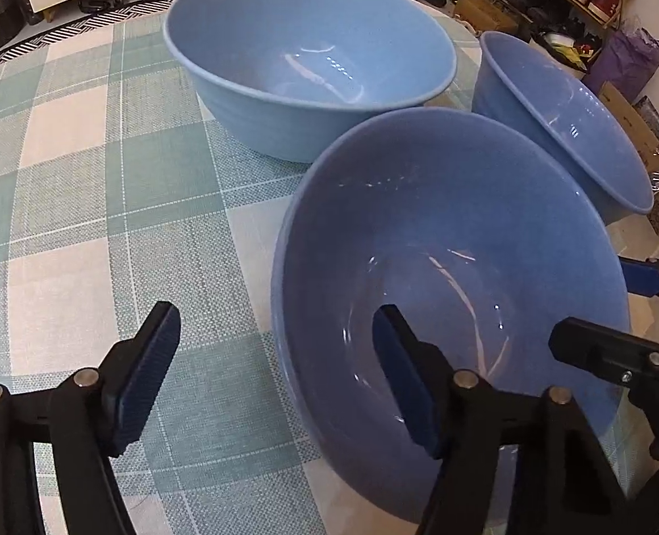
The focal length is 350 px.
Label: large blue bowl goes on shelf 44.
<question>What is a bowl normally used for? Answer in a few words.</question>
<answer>Holding or serving food</answer>
<question>Camera-to-checked tablecloth at (67, 200) range in inches?</question>
<answer>I'd say 8.5 inches.</answer>
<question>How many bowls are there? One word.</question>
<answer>Three</answer>
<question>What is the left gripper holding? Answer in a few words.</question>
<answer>Nothing, its jaws are open.</answer>
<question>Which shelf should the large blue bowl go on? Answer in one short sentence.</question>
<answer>The large blue bowl should go on shelf 44.</answer>
<question>Estimate the real-world distance between the checked tablecloth at (67, 200) and the spot at pixel (148, 460). Give it in inches.</question>
<answer>Best guess: 8.0 inches.</answer>
